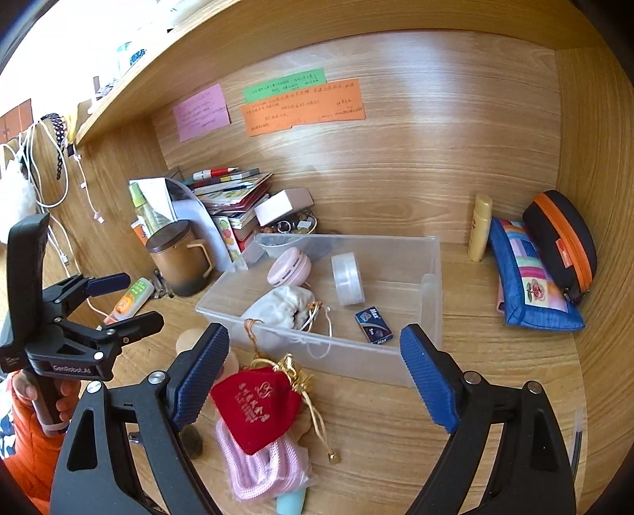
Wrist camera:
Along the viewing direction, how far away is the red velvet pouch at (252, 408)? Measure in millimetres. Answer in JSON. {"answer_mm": 165}
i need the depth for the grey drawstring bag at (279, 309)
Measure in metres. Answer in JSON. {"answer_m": 0.269}
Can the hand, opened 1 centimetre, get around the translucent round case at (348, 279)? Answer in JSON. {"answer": false}
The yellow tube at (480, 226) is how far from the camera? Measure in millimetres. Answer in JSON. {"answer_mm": 290}
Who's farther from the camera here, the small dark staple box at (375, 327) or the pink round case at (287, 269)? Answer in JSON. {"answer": "pink round case"}
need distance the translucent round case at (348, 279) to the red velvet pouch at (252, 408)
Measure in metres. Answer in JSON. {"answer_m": 0.172}
